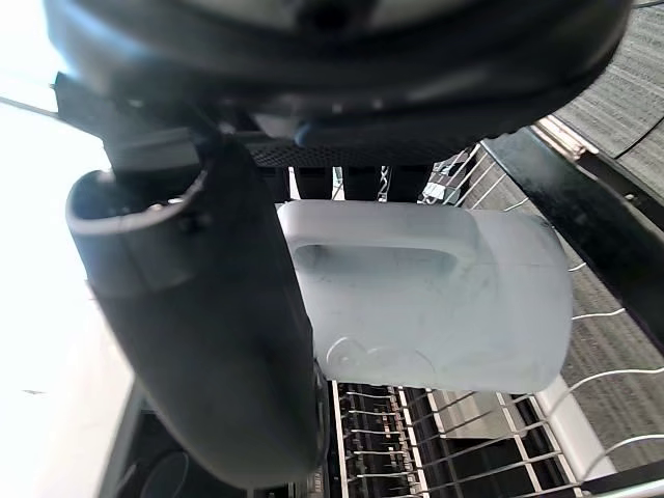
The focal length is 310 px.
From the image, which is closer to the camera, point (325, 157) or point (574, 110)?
point (325, 157)

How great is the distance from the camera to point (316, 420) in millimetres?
68

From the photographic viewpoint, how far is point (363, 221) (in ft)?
0.304

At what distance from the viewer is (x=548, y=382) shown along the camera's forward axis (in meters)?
0.101

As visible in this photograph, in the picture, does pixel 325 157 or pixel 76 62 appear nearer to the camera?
pixel 76 62

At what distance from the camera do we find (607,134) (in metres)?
0.690

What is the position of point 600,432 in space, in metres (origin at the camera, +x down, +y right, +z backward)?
(0.327, 0.485, -0.572)

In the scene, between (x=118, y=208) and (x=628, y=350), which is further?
(x=628, y=350)

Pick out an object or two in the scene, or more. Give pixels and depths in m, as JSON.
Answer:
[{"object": "handle", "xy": [379, 225], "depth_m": 0.091}]

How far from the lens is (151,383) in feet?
0.166

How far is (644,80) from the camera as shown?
25.19 inches

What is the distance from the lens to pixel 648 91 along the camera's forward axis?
2.067ft

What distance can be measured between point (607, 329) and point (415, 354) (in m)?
0.719

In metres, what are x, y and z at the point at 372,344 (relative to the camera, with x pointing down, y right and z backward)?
(0.029, 0.011, -0.101)

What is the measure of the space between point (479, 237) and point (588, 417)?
0.734 m

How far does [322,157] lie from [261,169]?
1.52 inches

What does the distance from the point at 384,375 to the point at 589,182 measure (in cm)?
10.5

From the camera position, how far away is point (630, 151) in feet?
2.120
